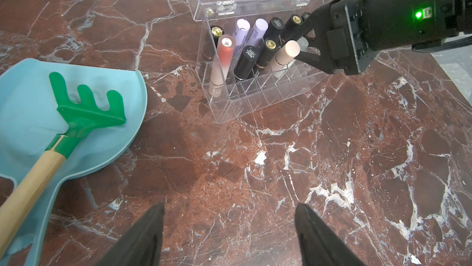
> Fingertips to the light blue dustpan @ (23, 122): how far in cm?
24.0 cm.
> Gripper pointing at the beige tube @ (284, 59) with under 4 cm of offset from its axis? Reply YES or NO.
NO
> How deep is the green toy rake @ (89, 108) relative to the fingertips, in the gripper's pointing direction in cm?
The green toy rake @ (89, 108) is 11.8 cm ahead.
> Is the target, the green toy rake @ (89, 108), left or right of where the fingers are?
That's left.
> would 7 cm of forward travel leave the gripper short of the beige tube @ (284, 59)
Reply YES or NO.
YES
